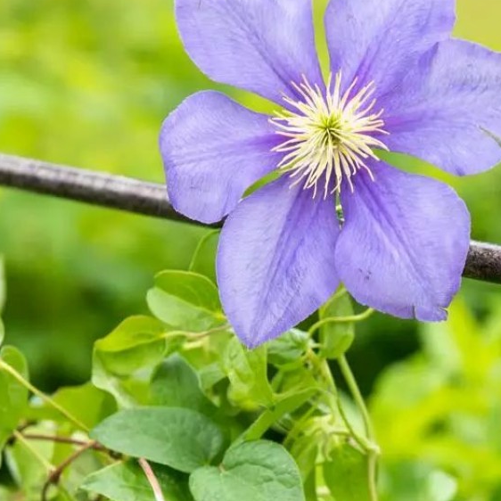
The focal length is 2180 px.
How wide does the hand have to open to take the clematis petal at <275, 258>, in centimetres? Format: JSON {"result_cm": 4.0}
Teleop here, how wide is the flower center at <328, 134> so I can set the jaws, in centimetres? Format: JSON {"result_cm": 3.7}
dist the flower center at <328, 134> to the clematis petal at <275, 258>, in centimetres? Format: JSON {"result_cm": 4.7}
